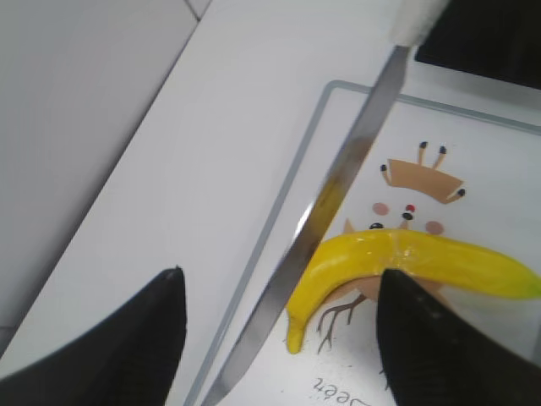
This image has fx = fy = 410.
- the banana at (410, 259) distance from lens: 0.294 m
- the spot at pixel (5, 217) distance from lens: 0.373 m
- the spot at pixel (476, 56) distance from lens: 0.367 m
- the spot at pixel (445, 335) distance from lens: 0.084 m
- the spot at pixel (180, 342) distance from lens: 0.114 m
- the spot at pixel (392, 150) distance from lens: 0.359 m
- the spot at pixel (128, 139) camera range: 0.453 m
